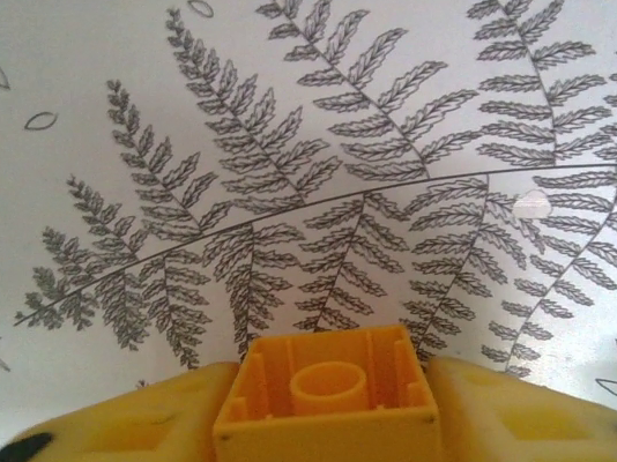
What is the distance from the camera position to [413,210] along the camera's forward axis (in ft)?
0.291

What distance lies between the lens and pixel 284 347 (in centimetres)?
9.0

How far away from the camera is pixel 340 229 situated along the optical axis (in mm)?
90

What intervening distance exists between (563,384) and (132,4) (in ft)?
0.379

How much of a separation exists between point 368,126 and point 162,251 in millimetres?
48

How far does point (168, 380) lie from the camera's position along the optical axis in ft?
0.274

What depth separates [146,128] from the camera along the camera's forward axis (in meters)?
0.089

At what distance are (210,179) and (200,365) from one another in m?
0.039

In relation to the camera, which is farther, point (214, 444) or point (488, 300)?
point (488, 300)

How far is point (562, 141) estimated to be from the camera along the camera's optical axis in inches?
3.32

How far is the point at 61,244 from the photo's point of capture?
0.094 meters

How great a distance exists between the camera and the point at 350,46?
84 millimetres

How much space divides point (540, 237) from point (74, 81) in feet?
0.319

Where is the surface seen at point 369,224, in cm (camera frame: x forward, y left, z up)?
(9.0, -1.2, 0.1)

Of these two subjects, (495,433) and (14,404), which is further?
(14,404)

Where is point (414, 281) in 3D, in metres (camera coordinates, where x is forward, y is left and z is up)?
(0.091, -0.021, -0.010)

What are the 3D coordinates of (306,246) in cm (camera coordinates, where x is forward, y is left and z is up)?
(9.1, 0.0, -0.3)

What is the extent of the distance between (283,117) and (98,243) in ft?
0.151

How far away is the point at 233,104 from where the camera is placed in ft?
0.287

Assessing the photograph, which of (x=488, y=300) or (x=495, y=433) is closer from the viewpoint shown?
(x=495, y=433)
